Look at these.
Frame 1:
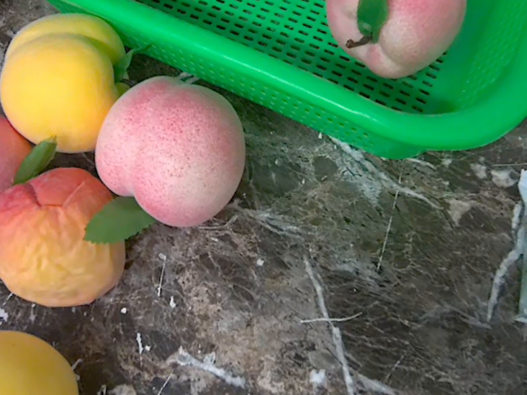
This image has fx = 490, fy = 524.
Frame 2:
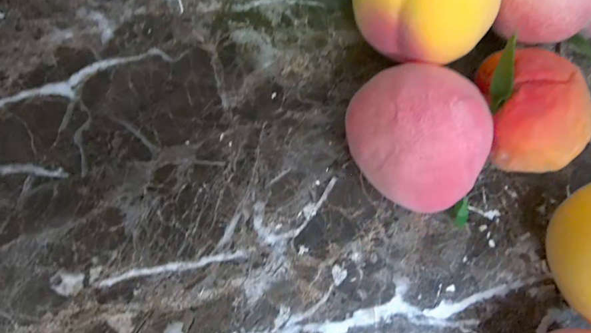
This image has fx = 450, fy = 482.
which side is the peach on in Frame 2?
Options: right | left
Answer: right
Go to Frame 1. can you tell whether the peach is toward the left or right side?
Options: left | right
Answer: left
